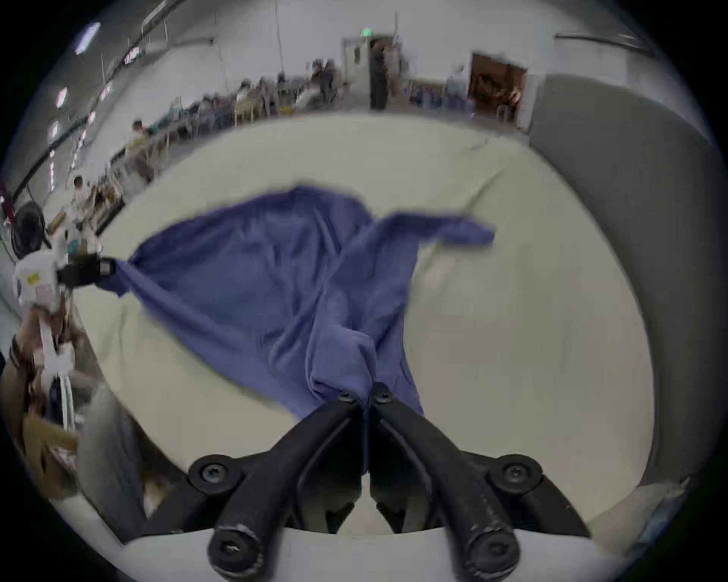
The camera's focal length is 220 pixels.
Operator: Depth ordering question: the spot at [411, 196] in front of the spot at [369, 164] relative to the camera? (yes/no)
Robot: Yes.
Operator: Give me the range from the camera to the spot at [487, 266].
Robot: 28.3 cm.
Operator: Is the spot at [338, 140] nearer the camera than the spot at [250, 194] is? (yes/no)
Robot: No.
